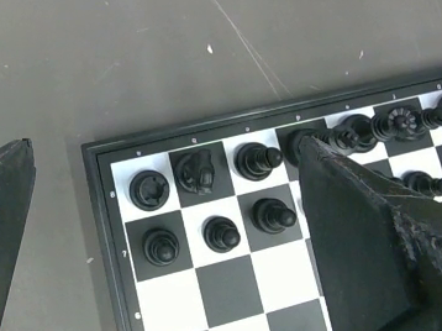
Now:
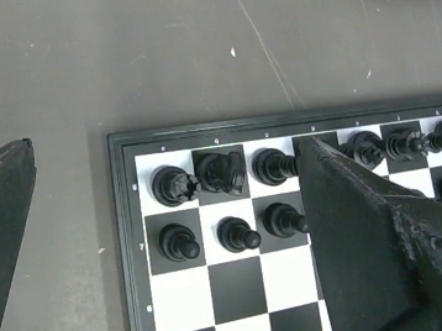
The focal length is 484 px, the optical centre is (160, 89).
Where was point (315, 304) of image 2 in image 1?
[316, 301]
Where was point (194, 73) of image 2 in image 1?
[170, 74]
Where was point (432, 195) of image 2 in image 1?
[441, 175]
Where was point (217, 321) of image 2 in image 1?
[211, 325]
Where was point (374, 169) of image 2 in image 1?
[370, 156]
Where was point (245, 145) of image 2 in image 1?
[225, 141]
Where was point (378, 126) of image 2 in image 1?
[371, 108]
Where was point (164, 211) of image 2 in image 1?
[145, 216]
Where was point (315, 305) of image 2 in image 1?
[316, 302]
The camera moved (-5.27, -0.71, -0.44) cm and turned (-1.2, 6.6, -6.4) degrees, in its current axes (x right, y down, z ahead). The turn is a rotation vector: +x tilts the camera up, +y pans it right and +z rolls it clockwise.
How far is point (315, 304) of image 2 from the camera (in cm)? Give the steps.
Same point in image 1: (316, 301)
Lens distortion: small
Corrected for the turn = (316, 301) rotated by (1.2, -6.6, 6.4) degrees = (233, 296)
Disparity in x = 233 − 315 = -82 px
Pixels from centre = 233 − 160 = 73 px
Depth = (focal length × move right − pixels from centre × move ahead) / disparity = (484 × (-5.27) − 73 × (-0.44)) / (-82) = (-2550.68 − (-32.12)) / (-82) = -2518.56 / (-82) = 30.7 cm
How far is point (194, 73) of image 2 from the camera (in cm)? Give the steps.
Same point in image 1: (170, 74)
Lens distortion: small
Corrected for the turn = (170, 74) rotated by (1.2, -6.6, 6.4) degrees = (116, 62)
Disparity in x = 116 − 194 = -78 px
Pixels from centre = 116 − 160 = -44 px
Depth = (focal length × move right − pixels from centre × move ahead) / disparity = (484 × (-5.27) − (-44) × (-0.44)) / (-78) = (-2550.68 − 19.36) / (-78) = -2570.04 / (-78) = 32.9 cm
